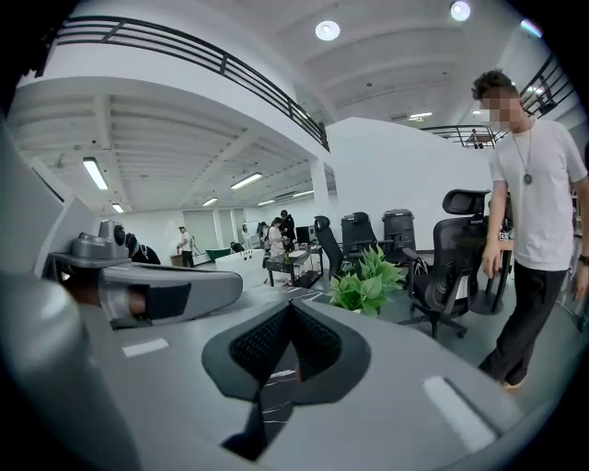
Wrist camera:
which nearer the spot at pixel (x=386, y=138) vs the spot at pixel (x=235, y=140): spot at pixel (x=235, y=140)
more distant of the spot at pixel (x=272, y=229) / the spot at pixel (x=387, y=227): spot at pixel (x=272, y=229)
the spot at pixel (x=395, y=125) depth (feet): 8
